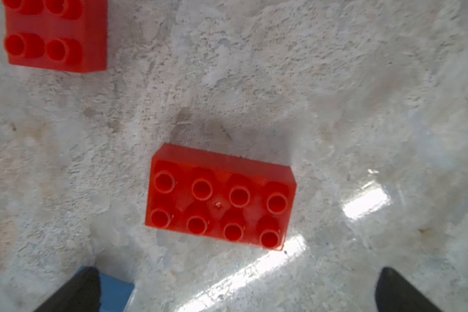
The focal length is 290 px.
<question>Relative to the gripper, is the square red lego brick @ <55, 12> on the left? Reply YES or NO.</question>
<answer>YES</answer>
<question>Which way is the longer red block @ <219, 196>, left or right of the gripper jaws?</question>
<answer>left</answer>
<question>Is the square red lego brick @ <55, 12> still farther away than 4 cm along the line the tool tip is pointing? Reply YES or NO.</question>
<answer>YES</answer>
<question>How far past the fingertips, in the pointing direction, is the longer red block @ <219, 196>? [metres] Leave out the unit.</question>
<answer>0.04</answer>
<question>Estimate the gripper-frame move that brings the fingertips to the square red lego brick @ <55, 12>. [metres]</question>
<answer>0.07 left, 0.07 up, 0.05 forward</answer>
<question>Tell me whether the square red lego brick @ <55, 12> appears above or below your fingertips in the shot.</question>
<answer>above</answer>
